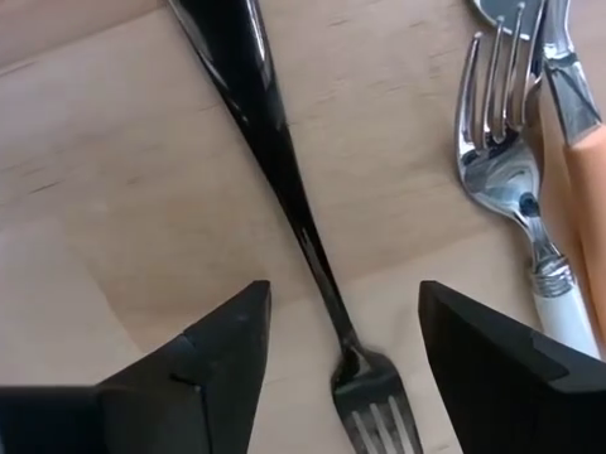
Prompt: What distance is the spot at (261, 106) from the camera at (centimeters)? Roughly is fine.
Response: 8

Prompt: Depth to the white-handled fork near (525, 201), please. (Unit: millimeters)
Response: 107

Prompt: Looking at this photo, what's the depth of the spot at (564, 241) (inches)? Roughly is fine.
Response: 5

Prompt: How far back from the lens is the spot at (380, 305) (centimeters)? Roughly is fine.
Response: 12

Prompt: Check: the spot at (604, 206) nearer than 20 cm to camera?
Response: Yes

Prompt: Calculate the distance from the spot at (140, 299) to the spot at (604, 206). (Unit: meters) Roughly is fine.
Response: 0.13

